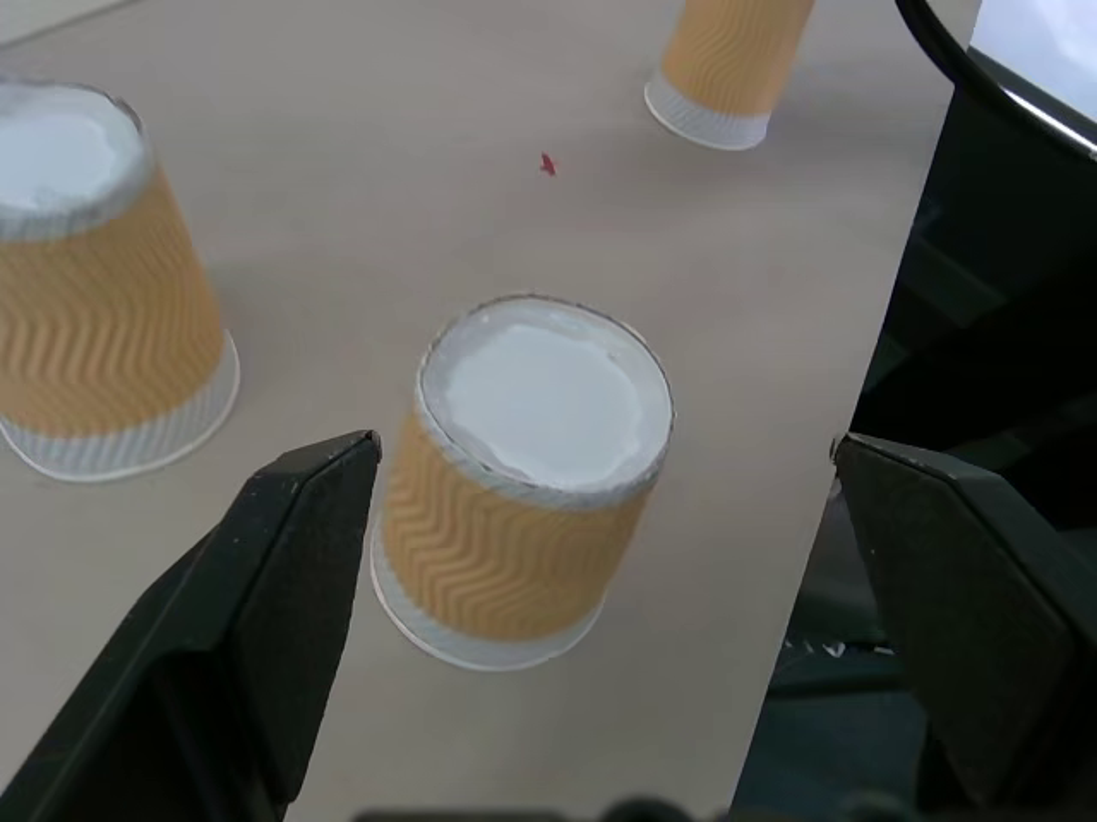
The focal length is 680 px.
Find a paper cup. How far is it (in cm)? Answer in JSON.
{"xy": [532, 449], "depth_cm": 12.9}
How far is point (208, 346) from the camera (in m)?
0.199
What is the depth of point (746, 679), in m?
0.193
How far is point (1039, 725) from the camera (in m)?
0.062
